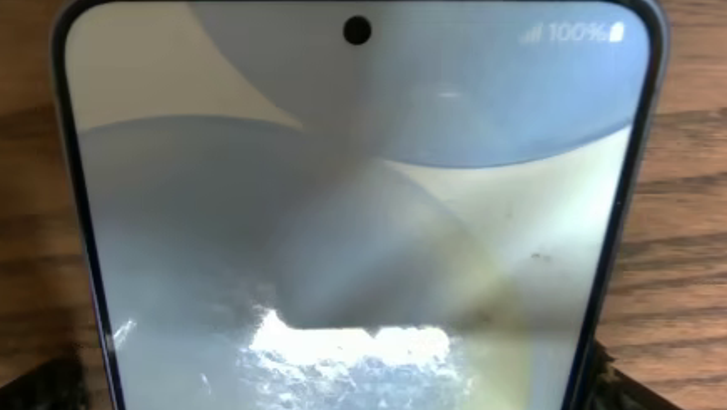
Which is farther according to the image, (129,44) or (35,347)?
(35,347)

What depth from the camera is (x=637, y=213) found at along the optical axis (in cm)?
8.8

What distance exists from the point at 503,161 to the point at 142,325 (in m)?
0.06

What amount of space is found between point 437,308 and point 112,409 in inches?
2.40

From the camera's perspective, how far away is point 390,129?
7.4 cm

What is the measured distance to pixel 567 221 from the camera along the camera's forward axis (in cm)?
8.3

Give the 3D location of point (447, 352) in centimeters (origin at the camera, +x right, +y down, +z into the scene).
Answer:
(1.3, 2.4, 9.0)

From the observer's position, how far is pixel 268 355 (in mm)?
87

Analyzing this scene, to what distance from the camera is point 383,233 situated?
0.08 m

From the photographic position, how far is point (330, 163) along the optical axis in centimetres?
7.5

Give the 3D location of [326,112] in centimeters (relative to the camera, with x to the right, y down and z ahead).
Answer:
(-0.5, -1.2, 7.2)

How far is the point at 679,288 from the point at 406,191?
0.168ft

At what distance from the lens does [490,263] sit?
0.08 metres

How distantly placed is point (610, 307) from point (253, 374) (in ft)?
0.20

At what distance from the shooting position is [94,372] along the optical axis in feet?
0.30

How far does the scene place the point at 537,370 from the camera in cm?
9.4

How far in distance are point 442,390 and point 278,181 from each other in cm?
4.6

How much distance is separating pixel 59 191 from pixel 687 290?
102mm

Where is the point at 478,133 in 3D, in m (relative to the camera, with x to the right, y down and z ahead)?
(0.015, -0.010, 0.076)
